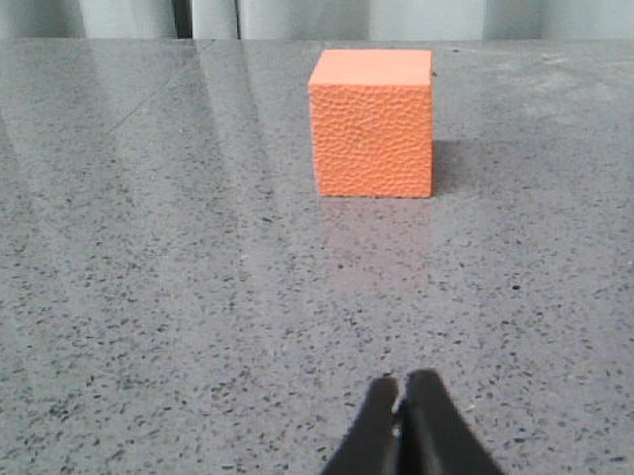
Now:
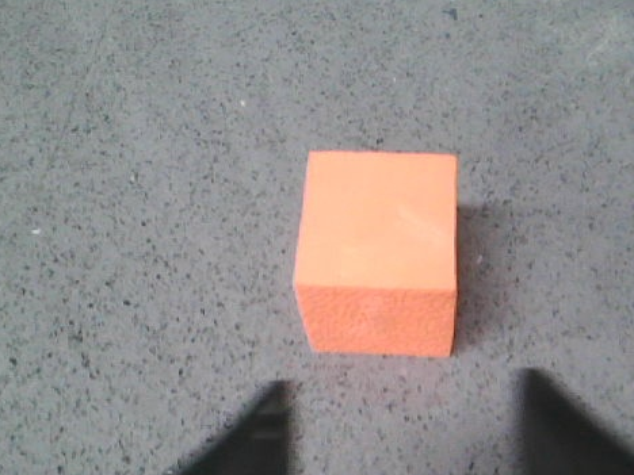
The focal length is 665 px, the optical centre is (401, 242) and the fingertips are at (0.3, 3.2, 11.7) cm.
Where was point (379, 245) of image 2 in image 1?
[374, 71]
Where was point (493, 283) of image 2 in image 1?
[467, 169]
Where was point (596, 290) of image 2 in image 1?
[549, 171]
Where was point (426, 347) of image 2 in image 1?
[410, 178]
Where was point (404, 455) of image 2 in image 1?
[391, 237]
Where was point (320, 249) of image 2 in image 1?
[330, 72]
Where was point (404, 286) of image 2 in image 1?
[391, 83]
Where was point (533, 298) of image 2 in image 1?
[498, 174]
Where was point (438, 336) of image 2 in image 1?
[420, 158]
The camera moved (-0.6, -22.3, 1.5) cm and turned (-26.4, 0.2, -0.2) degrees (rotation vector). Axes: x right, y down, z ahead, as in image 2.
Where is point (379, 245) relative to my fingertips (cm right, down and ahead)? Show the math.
In image 1: (374, 71)
Lens distortion: small
With the camera's turn undone = (374, 71) rotated by (26.4, -0.2, 0.2) degrees = (365, -333)
Disparity in y = -333 - 245 = -578 px
Pixels from centre = -333 - 242 = -575 px
Depth = (focal length * move down - pixels from centre * move ahead) / disparity = (665 * (-22.3) - (-575) * 1.5) / (-578) = (-14829.5 - (-862.5)) / (-578) = -13967 / (-578) = 24.2 cm
Right of the camera = (x - centre x) * depth / focal length = (379 - 401) * 24.2 / 665 = -0.8 cm
Down from the camera = (y - centre y) * depth / focal length = (245 - 242) * 24.2 / 665 = 0.1 cm
From the fingertips = (right, down, depth) - fingertips = (-0.8, 0.1, 24.2) - (0.3, 3.2, 11.7) = (-1.1, -3.1, 12.5) cm
Between the fingers? no
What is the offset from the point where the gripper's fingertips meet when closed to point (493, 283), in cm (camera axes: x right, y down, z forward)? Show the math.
In image 1: (467, 169)
Lens distortion: small
With the camera's turn undone = (467, 169) rotated by (26.4, -0.2, 0.2) degrees = (477, -184)
Disparity in y = -184 - 283 = -467 px
Pixels from centre = -184 - 242 = -426 px
Depth = (focal length * move down - pixels from centre * move ahead) / disparity = (665 * (-22.3) - (-426) * 1.5) / (-467) = (-14829.5 - (-639)) / (-467) = -14190.5 / (-467) = 30.4 cm
Right of the camera = (x - centre x) * depth / focal length = (493 - 401) * 30.4 / 665 = 4.2 cm
Down from the camera = (y - centre y) * depth / focal length = (283 - 242) * 30.4 / 665 = 1.9 cm
From the fingertips = (right, down, depth) - fingertips = (4.2, 1.9, 30.4) - (0.3, 3.2, 11.7) = (3.9, -1.3, 18.7) cm
Between the fingers? no
